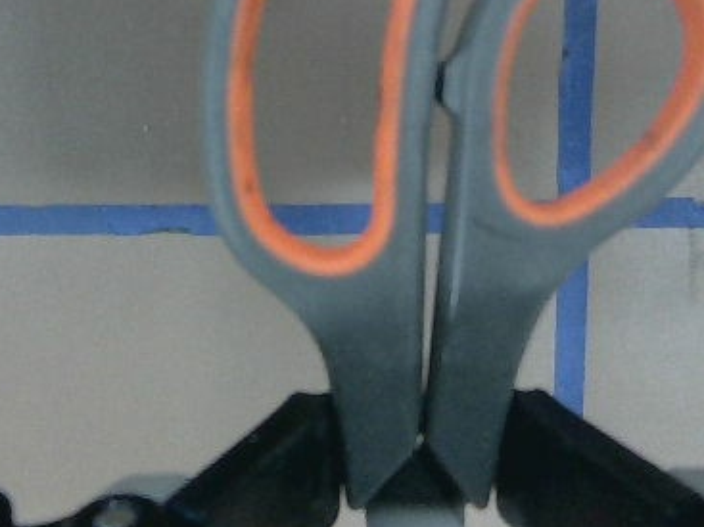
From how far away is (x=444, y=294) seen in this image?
13.0cm

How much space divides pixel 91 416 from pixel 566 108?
0.18 meters

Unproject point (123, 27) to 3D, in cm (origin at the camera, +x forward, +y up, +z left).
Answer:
(25.6, 6.8, 6.6)

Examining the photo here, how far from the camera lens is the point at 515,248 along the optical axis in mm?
127

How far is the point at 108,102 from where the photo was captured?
26.2cm

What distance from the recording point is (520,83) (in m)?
0.26

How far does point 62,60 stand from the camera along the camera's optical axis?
0.26 meters

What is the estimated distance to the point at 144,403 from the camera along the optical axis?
291 mm

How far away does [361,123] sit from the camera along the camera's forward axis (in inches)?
10.41

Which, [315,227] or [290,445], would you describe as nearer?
[290,445]

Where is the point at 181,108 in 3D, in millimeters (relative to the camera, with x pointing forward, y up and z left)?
(263, 46, 50)

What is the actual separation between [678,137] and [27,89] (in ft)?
0.61

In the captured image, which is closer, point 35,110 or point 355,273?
point 355,273

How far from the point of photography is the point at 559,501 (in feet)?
0.42

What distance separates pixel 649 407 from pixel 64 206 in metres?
0.19

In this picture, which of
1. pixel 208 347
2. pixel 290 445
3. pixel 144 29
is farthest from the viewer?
pixel 208 347

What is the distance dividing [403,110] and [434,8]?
15 millimetres

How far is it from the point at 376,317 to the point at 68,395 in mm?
189

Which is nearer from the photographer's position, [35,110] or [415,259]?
[415,259]

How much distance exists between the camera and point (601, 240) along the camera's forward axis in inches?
5.13

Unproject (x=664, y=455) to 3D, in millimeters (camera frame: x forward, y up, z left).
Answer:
(297, -62, -102)

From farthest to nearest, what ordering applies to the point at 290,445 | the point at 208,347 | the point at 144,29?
the point at 208,347
the point at 144,29
the point at 290,445
